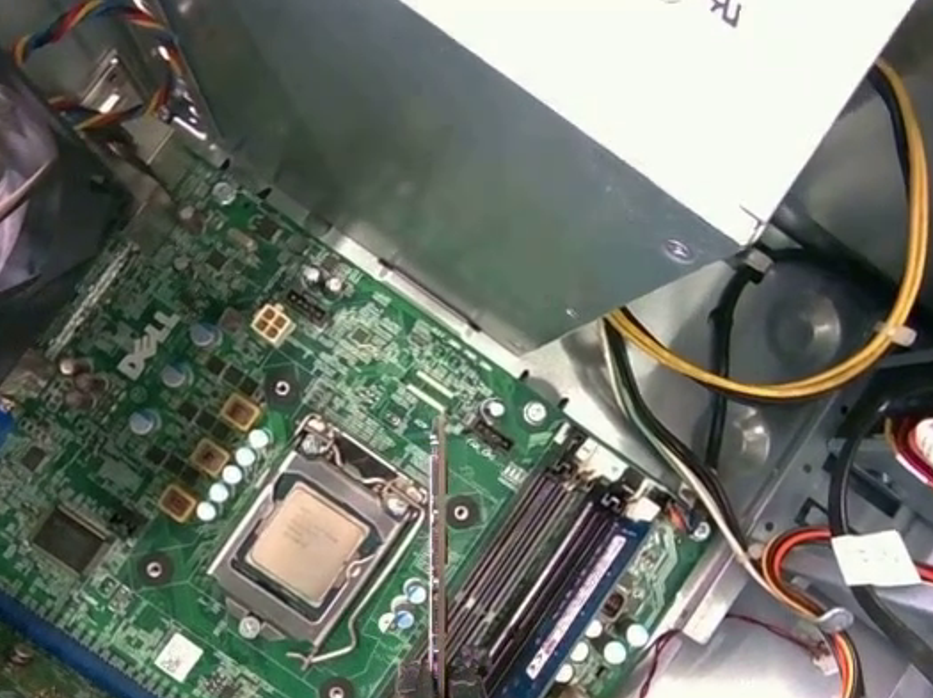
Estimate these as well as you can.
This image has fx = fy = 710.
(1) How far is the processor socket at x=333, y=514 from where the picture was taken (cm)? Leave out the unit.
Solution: 23.5
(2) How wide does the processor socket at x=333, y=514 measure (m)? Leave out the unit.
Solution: 0.046
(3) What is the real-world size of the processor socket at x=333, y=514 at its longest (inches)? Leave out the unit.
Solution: 2.7
